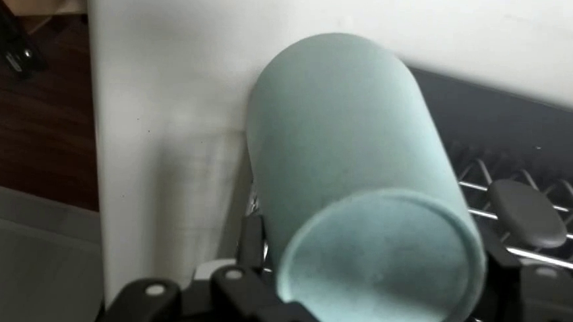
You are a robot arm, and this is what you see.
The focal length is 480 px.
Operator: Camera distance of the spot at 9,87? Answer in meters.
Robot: around 1.587 meters
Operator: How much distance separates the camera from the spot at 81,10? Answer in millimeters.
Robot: around 466 millimeters
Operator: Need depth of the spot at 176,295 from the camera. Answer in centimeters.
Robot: around 11.0 centimeters
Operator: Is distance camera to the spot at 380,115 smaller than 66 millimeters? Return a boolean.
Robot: false
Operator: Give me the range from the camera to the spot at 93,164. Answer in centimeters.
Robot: around 179.4 centimeters
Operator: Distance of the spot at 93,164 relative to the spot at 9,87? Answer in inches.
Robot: around 15.0 inches
